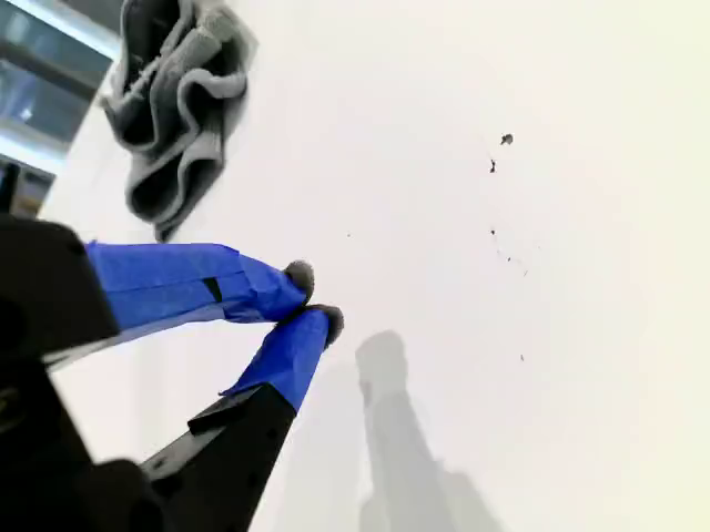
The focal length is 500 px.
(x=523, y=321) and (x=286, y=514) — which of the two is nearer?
(x=523, y=321)

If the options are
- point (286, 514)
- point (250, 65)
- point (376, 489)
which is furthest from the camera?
point (250, 65)

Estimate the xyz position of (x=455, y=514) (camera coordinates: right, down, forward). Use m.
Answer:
(0.024, 0.061, 0.123)

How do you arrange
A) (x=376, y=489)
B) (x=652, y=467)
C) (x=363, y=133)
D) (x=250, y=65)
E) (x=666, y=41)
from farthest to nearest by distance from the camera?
(x=250, y=65), (x=363, y=133), (x=376, y=489), (x=666, y=41), (x=652, y=467)

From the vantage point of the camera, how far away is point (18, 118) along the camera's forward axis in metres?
2.127

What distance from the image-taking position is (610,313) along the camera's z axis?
0.109 meters

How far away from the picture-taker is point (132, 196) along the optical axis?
0.324 meters

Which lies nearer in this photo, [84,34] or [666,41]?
[666,41]

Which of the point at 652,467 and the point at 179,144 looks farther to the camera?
the point at 179,144

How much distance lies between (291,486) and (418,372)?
0.066 meters

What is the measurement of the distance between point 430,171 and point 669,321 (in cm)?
8.5

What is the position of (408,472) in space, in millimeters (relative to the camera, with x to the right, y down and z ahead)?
(14, 56, 137)

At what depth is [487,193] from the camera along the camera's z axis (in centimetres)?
14.3

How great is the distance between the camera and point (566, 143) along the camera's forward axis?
130 millimetres

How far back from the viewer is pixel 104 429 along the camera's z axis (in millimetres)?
296

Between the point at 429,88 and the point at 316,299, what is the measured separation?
0.087m

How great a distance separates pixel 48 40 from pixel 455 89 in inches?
99.74

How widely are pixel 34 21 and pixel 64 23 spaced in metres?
0.112

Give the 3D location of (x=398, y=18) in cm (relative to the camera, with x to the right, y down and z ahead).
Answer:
(1.6, -10.0, 20.4)

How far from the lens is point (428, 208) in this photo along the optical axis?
159 millimetres

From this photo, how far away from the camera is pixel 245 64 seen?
31.2 centimetres

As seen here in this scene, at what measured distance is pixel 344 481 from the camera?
15.4cm

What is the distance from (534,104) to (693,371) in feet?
0.265
